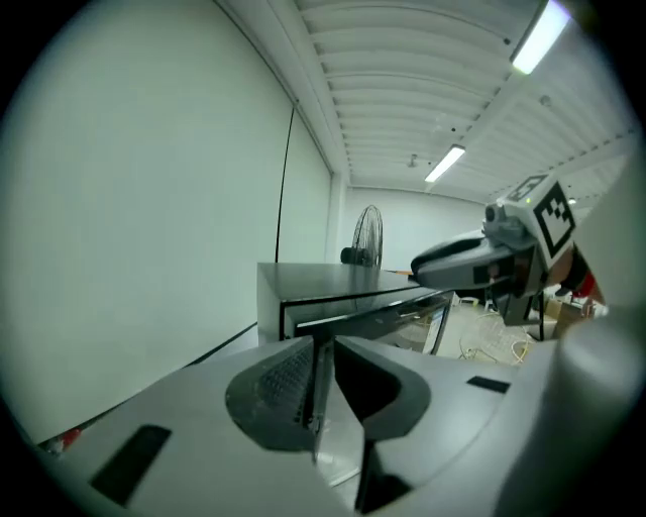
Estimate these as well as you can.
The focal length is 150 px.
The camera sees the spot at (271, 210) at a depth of 117 centimeters.
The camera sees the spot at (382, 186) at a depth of 339 centimeters.
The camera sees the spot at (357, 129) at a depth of 187 centimeters.
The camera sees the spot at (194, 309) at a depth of 61 centimeters.
